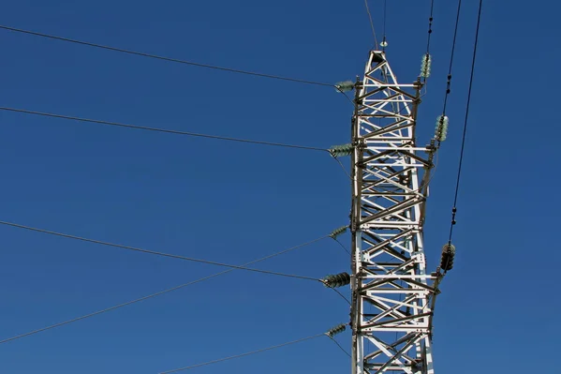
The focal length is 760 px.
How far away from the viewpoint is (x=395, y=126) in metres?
19.2

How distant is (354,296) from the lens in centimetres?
1702

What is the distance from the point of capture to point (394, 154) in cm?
1890

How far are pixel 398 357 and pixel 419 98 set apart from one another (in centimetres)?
682

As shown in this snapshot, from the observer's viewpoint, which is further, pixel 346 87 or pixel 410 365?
pixel 346 87

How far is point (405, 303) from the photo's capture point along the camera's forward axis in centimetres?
1650

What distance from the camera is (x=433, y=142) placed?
56.8ft

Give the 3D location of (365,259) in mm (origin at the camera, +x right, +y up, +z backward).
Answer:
(1974, -1670, -17500)

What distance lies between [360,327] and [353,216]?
9.09 ft

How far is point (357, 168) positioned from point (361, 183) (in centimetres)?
38

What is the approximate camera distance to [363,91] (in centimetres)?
2023

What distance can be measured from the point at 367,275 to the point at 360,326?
1.16 meters

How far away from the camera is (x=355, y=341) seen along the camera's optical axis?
16.7 meters

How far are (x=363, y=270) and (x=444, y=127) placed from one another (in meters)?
3.67

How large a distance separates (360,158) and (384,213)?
150 cm

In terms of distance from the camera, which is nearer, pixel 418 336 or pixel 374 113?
pixel 418 336

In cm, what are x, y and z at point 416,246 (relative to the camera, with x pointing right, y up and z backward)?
(316, -139, -1758)

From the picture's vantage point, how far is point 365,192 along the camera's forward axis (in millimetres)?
18389

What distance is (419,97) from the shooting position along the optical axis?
19403 millimetres

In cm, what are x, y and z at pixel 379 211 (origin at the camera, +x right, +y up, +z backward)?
(237, -58, -1801)

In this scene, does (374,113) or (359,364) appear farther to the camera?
(374,113)
